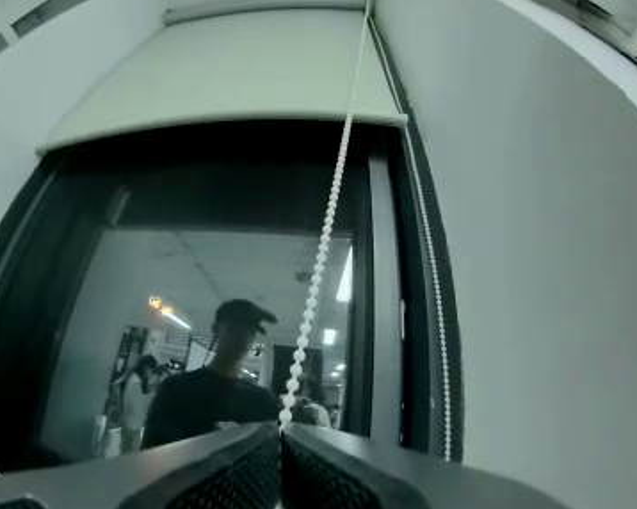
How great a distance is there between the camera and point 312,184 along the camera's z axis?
1.430ft

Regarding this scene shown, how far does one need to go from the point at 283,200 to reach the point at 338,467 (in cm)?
38.6

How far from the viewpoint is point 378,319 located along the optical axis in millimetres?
302

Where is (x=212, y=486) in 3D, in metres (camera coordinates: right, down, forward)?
(-0.028, 0.066, 0.056)

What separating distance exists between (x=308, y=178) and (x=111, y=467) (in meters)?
0.438

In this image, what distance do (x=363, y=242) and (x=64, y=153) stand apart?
0.634 m

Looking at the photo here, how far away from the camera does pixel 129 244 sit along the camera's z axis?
0.362m

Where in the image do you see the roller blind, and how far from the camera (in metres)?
(225,80), 0.486 metres

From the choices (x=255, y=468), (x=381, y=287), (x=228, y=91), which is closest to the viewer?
(x=255, y=468)

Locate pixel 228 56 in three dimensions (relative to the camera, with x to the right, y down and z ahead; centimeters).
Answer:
(-19.5, -47.8, 55.1)

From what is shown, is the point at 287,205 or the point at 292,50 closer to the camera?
the point at 287,205

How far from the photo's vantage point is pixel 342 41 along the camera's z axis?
2.037 ft

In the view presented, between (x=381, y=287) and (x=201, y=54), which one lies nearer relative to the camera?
(x=381, y=287)

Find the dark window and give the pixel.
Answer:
(207, 312)

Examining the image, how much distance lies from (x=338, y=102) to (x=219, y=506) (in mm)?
529

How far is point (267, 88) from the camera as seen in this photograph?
0.470 m

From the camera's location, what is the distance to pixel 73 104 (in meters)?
0.460

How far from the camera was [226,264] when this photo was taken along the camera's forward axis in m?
0.358

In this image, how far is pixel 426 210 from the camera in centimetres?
34.6
